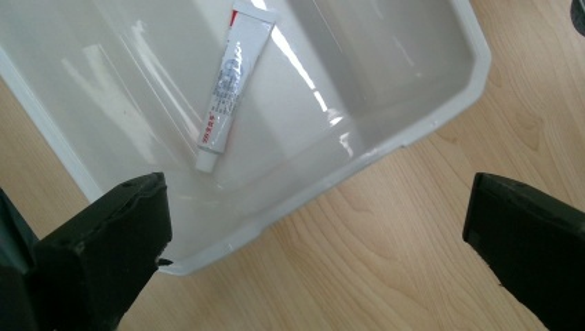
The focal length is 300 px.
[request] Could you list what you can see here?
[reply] I can see a white tube with red markings in a pale plastic tray, a wood-grain surface, two black gripper fingers, and a few dark objects partly in view at the edges.
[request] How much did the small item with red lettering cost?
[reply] I can't tell its price from the photo.
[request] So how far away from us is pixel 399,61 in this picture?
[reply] 24.9 centimeters
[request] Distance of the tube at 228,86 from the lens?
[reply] 24.3 centimeters
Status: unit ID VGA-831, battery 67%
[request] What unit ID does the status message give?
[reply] VGA-831
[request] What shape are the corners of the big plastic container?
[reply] The corner in view is rounded.
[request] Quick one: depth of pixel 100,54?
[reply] 23.5 centimeters
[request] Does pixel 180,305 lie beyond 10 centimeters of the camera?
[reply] yes
